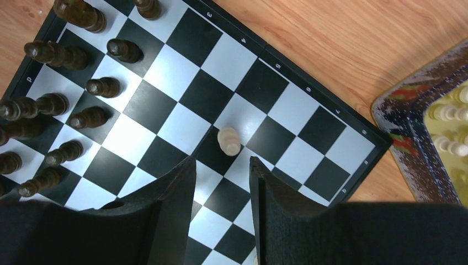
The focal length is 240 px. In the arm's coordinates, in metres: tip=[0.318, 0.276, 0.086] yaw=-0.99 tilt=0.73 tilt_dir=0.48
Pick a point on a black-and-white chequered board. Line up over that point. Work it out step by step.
Black-and-white chequered board: at (212, 81)
Where the gripper would land: (220, 150)
Offset right in the picture ≈ -0.006 m
Offset up in the picture ≈ 0.052 m
Picture right, in the arm's axes = (cos(yaw), sin(yaw)) = (cos(-0.99), sin(-0.99)) = (0.549, -0.836)
Picture up, in the arm's axes = (-sin(yaw), cos(yaw)) = (0.836, 0.549)
Move = offset right * picture right + offset up * picture up = -0.006 * (0.549, -0.836) + 0.052 * (0.836, 0.549) = (0.040, 0.034) m
New position = tip + move = (0.318, 0.276) + (0.040, 0.034) = (0.358, 0.310) m
Length of the move = sqrt(0.040^2 + 0.034^2) = 0.052 m
Lined up already (within 0.02 m)? 0.052 >= 0.02, so no
